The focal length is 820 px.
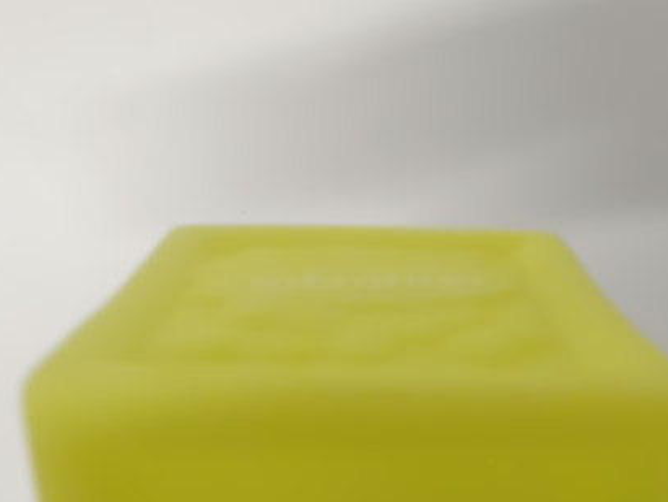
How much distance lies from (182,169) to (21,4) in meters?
0.063

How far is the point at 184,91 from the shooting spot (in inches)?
9.61

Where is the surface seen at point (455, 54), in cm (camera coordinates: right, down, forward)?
(3.5, -5.6, 23.8)

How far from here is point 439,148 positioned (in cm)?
24.4

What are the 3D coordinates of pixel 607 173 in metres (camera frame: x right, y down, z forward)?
(0.081, -0.023, 0.244)

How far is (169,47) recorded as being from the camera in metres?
0.241

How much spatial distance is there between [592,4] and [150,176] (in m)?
0.137

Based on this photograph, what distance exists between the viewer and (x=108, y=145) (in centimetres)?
24.9

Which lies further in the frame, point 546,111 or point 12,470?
point 12,470

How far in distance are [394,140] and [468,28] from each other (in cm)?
3.8

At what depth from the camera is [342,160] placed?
24.7cm

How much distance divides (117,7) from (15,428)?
5.47 inches

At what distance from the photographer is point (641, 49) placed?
235 mm

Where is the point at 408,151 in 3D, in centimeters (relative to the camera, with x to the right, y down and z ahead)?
(2.2, -2.9, 24.5)

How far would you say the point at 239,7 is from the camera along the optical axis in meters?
0.238

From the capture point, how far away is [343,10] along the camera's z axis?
236 millimetres

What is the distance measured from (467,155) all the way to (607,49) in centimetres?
4.9

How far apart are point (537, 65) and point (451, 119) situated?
28 mm

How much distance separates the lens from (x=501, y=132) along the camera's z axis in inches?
9.54

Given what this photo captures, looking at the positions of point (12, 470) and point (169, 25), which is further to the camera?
point (12, 470)

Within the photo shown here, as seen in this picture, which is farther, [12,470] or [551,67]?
[12,470]
